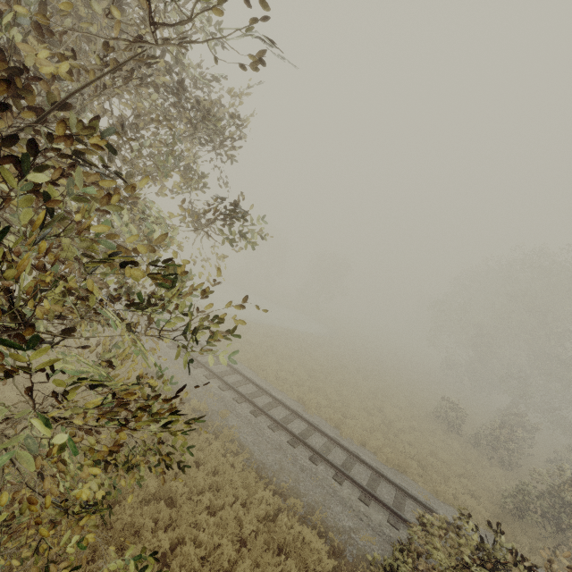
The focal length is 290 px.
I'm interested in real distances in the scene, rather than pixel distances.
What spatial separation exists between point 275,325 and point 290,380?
1466 centimetres

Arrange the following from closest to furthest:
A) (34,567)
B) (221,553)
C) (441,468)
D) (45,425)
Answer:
(45,425) < (34,567) < (221,553) < (441,468)

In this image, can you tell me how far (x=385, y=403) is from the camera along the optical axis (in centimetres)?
1953

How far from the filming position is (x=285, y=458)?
10.3 meters

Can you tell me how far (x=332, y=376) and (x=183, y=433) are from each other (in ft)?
64.3

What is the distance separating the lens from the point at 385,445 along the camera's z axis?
14.3 metres

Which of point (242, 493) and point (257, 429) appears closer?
point (242, 493)

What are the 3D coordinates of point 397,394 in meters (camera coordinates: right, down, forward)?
(8.67, 8.47, 22.30)

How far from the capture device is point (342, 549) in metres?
7.92

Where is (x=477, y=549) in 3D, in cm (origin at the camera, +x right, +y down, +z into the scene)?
(398, 547, 594)

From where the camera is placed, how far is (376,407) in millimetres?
18828

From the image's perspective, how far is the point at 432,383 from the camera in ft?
106

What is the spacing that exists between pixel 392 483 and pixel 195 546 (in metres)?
7.48

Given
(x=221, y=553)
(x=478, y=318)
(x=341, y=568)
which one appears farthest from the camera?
(x=478, y=318)

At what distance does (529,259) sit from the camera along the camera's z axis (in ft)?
87.4

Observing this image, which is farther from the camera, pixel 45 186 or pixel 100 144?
pixel 45 186

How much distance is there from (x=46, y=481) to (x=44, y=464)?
0.10 m

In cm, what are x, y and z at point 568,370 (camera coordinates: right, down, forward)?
(2208, 659, 2233)

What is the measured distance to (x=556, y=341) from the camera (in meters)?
23.0

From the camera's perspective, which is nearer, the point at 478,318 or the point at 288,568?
the point at 288,568

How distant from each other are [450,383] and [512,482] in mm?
21656

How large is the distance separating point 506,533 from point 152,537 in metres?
12.3

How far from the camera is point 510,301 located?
2567 centimetres
